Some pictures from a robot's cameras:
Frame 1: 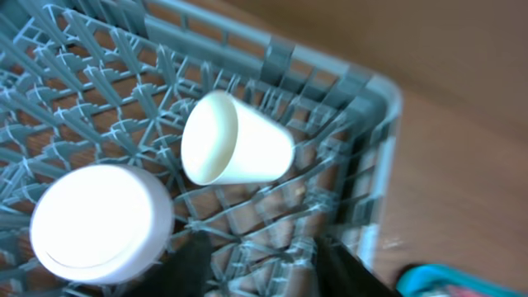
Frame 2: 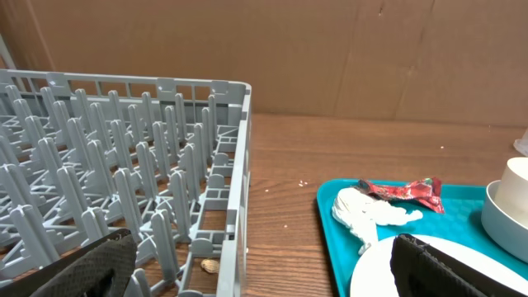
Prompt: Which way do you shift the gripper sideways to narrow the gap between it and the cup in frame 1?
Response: left

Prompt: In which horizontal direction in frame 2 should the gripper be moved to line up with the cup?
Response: right

